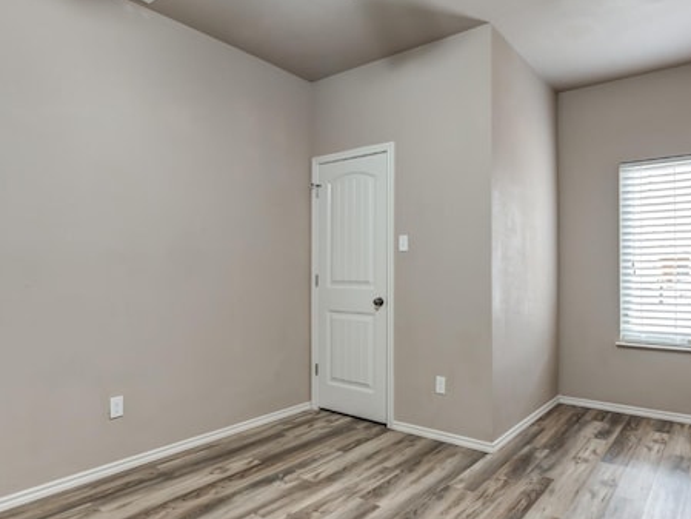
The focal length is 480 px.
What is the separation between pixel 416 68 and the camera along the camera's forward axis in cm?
351

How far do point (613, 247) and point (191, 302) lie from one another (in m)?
3.34

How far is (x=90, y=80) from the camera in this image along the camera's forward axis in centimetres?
290

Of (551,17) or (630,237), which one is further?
(630,237)

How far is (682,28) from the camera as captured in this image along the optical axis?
3.03 metres

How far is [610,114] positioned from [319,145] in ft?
8.09

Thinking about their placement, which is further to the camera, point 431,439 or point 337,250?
point 337,250

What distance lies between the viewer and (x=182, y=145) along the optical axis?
3302 mm

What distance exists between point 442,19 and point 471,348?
214 cm

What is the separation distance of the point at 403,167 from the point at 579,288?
1.94 m

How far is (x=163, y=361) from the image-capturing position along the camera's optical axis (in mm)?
3162

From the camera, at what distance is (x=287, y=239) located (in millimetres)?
3948

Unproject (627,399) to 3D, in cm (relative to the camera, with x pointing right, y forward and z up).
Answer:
(233, 377, -116)

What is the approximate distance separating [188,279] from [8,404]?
1135mm

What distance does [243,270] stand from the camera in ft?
11.9

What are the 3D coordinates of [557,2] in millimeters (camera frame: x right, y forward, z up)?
(1269, 2817, 1530)

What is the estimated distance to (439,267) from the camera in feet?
11.0

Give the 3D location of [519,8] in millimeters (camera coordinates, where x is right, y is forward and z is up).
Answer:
(1069, 2914, 1532)

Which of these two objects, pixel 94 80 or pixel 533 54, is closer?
pixel 94 80

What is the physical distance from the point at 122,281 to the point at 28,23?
1395 mm

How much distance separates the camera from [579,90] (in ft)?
13.5
